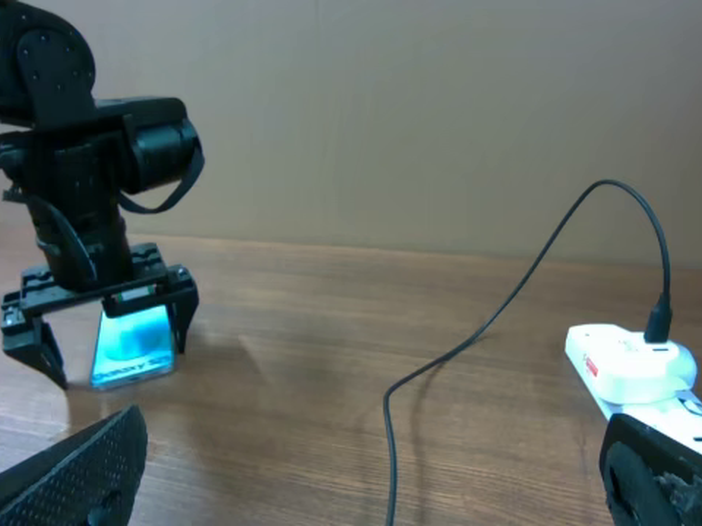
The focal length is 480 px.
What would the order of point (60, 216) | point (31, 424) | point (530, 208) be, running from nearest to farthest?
point (60, 216), point (31, 424), point (530, 208)

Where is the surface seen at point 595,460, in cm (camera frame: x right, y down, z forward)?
(16.4, 13.2, 30.7)

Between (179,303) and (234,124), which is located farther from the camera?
(234,124)

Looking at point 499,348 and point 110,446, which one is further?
point 499,348

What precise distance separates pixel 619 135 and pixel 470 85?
17.4 centimetres

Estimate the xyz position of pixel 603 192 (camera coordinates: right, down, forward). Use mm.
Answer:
(297, -83, 540)

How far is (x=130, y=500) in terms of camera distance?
0.09 metres

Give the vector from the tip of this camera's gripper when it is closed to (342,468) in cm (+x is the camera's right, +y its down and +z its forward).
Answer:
(-0.9, 10.2, 22.1)

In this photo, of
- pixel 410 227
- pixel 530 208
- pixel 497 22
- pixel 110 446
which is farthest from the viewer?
pixel 410 227

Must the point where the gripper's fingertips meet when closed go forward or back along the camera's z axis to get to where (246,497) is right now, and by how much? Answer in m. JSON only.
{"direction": "forward", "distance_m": 0.207}

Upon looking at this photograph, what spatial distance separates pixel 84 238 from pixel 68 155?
0.06m

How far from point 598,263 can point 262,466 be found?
460 mm

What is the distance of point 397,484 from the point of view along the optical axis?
0.30 meters

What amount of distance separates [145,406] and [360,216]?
0.35 metres

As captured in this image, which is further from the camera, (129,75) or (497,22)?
(129,75)

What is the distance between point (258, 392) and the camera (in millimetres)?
391

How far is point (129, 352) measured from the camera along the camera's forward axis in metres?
0.44

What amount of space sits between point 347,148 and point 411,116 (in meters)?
0.09

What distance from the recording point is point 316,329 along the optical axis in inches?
18.63

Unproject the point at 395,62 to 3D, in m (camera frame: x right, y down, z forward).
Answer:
(0.052, -0.231, 0.541)

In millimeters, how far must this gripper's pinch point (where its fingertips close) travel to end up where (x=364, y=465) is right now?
245

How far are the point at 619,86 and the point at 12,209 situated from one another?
89.9 cm

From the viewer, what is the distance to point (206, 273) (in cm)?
60.0

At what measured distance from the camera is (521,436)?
33.0 cm

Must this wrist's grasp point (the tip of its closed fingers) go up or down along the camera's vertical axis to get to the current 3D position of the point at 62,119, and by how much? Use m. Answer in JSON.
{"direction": "up", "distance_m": 0.125}

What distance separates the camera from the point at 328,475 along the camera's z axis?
31.2 centimetres

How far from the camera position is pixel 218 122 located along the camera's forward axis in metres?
0.63
